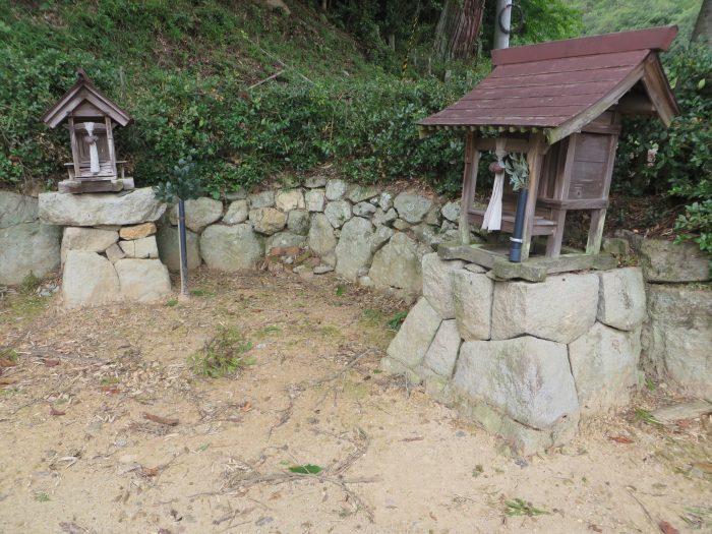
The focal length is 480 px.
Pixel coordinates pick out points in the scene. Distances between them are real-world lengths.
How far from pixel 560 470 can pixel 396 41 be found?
10879 millimetres

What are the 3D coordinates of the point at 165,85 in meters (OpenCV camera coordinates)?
(-2.43, -2.31, 6.16)

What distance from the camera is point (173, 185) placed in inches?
206

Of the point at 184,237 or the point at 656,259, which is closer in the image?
the point at 656,259

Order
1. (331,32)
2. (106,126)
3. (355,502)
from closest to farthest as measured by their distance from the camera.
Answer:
(355,502) → (106,126) → (331,32)

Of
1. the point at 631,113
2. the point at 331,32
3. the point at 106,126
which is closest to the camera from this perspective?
the point at 631,113

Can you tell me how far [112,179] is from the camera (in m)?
5.21

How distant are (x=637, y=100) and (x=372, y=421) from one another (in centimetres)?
300

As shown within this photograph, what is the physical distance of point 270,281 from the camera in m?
6.28

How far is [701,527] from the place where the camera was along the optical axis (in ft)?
9.15

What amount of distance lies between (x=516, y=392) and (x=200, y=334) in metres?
3.04

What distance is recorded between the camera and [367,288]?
599 centimetres

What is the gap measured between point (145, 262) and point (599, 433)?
4.78 m

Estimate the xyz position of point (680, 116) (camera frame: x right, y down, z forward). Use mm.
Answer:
(2527, -1171, 3760)

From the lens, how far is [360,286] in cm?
605

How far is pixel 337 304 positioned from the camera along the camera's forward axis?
5664 millimetres

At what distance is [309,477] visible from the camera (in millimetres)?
3102

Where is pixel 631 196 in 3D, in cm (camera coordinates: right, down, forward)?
(241, -62, 424)

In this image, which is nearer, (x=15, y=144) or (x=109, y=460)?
(x=109, y=460)

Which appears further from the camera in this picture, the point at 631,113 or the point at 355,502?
the point at 631,113

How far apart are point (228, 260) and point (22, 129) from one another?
8.81 ft

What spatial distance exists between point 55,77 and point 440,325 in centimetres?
504

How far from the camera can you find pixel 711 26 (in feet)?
15.9
